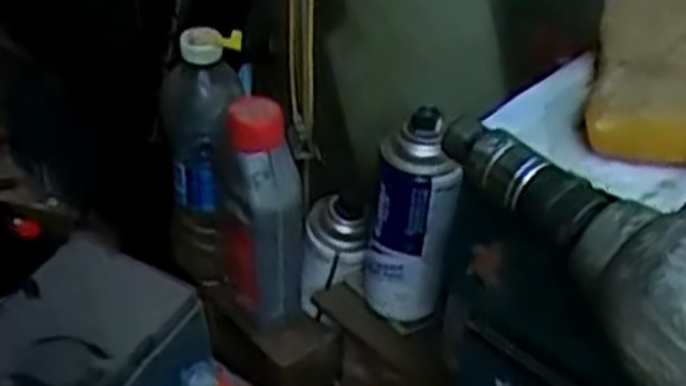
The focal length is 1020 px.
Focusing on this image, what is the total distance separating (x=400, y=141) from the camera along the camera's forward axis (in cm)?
72.0

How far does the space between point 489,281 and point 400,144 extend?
282 millimetres

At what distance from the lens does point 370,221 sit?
0.776 metres

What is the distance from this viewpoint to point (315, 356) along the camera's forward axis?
0.816 meters

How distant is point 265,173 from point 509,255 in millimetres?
335

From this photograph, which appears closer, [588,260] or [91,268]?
[588,260]

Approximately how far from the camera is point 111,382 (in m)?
0.550

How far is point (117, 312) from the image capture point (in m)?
0.567

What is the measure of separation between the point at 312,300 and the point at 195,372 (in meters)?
0.187

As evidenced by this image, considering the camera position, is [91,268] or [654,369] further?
[91,268]

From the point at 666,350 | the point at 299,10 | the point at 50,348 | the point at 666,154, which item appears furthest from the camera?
the point at 299,10

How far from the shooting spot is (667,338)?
0.896 feet

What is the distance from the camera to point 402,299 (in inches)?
29.94

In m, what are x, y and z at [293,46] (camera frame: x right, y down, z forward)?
(-0.041, -0.120, 0.835)

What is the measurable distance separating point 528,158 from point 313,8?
53.3cm

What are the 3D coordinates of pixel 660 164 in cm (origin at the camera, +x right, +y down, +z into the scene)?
(11.7, -1.1, 37.8)

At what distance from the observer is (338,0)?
0.839 meters

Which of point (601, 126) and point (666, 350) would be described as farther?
point (601, 126)

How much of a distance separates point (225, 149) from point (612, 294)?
492 millimetres

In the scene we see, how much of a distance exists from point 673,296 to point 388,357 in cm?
53.7

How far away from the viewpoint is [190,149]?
85.9 cm

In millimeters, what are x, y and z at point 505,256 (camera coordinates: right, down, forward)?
(70, 27, 437)

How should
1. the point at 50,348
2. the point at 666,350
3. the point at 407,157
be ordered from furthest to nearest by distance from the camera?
1. the point at 407,157
2. the point at 50,348
3. the point at 666,350
